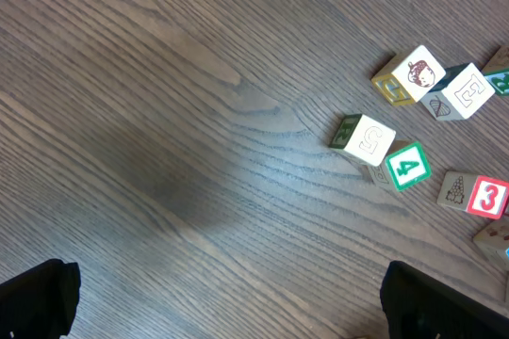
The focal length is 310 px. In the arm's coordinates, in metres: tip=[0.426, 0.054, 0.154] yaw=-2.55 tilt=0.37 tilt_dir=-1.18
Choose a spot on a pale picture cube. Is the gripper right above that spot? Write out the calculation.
Pale picture cube: at (464, 90)
Going straight down, the gripper lands at: (202, 193)
Gap right in the image ≈ 0.192 m
Gap up in the image ≈ 0.083 m
Image right, in the arm's axes = (cos(yaw), sin(yaw)) = (cos(-2.55), sin(-2.55)) = (-0.830, -0.558)
Image up, in the arm's axes = (-sin(yaw), cos(yaw)) = (0.558, -0.830)
Move = gap right × image right + gap up × image up = 0.192 × (-0.830, -0.558) + 0.083 × (0.558, -0.830) = (-0.113, -0.176) m
Goal = tip + move = (0.426, 0.054) + (-0.113, -0.176) = (0.313, -0.122) m
Distance to move = √((-0.113)² + (-0.176)²) = 0.209 m
Lined up (within 0.02 m)? 0.209 ≥ 0.02, so no
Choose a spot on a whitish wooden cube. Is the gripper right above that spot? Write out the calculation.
Whitish wooden cube: at (363, 139)
Going straight down, the gripper lands at: (202, 193)
Gap right in the image ≈ 0.117 m
Gap up in the image ≈ 0.045 m
Image right, in the arm's axes = (cos(yaw), sin(yaw)) = (cos(-2.55), sin(-2.55)) = (-0.830, -0.558)
Image up, in the arm's axes = (-sin(yaw), cos(yaw)) = (0.558, -0.830)
Move = gap right × image right + gap up × image up = 0.117 × (-0.830, -0.558) + 0.045 × (0.558, -0.830) = (-0.072, -0.103) m
Goal = tip + move = (0.426, 0.054) + (-0.072, -0.103) = (0.354, -0.049) m
Distance to move = √((-0.072)² + (-0.103)²) = 0.126 m
Lined up (within 0.02 m)? 0.126 ≥ 0.02, so no
